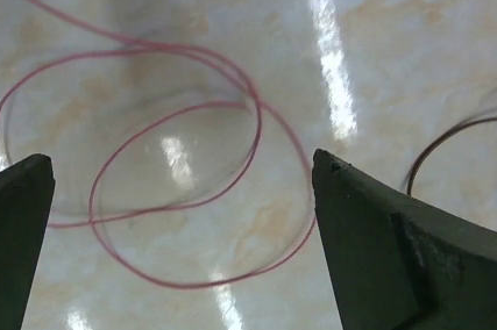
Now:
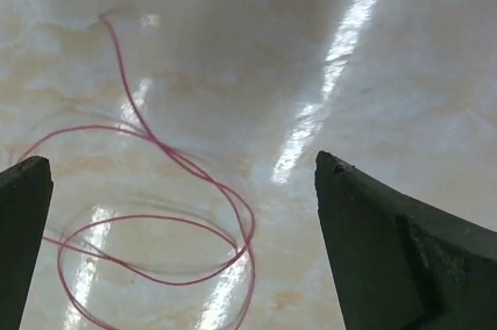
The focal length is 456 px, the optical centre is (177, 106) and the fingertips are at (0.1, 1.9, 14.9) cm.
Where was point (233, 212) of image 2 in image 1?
[219, 74]
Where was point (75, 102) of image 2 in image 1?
[7, 66]
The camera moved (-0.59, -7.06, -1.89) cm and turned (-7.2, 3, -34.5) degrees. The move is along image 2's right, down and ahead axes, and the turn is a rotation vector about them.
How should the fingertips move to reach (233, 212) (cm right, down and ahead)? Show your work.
In image 1: (219, 74)
Lens distortion: small
With the camera's turn undone = (219, 74) rotated by (7.2, -3, 34.5) degrees = (224, 42)
Shift in y = 42 - 212 = -170 px
Pixels from centre = 42 - 106 = -64 px
Depth = (focal length · move down - pixels from centre · move ahead) / shift = (456 · (-7.06) - (-64) · (-1.89)) / (-170) = (-3219.36 - 120.96) / (-170) = -3340.32 / (-170) = 19.6 cm
Right of the camera = (x - centre x) · depth / focal length = (233 - 177) · 19.6 / 456 = 2.4 cm
Down from the camera = (y - centre y) · depth / focal length = (212 - 106) · 19.6 / 456 = 4.6 cm
Offset = (right, down, depth) - fingertips = (2.4, 4.6, 19.6) - (0.1, 1.9, 14.9) = (2.3, 2.7, 4.7) cm
Between the fingers? no
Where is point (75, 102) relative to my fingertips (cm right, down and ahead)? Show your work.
In image 1: (7, 66)
Lens distortion: small
With the camera's turn undone = (7, 66) rotated by (7.2, -3, 34.5) degrees = (48, -93)
Shift in y = -93 - 102 = -195 px
Pixels from centre = -93 - 106 = -199 px
Depth = (focal length · move down - pixels from centre · move ahead) / shift = (456 · (-7.06) - (-199) · (-1.89)) / (-195) = (-3219.36 - 376.11) / (-195) = -3595.47 / (-195) = 18.4 cm
Right of the camera = (x - centre x) · depth / focal length = (75 - 177) · 18.4 / 456 = -4.1 cm
Down from the camera = (y - centre y) · depth / focal length = (102 - 106) · 18.4 / 456 = -0.2 cm
Offset = (right, down, depth) - fingertips = (-4.1, -0.2, 18.4) - (0.1, 1.9, 14.9) = (-4.2, -2.1, 3.5) cm
Between the fingers? no
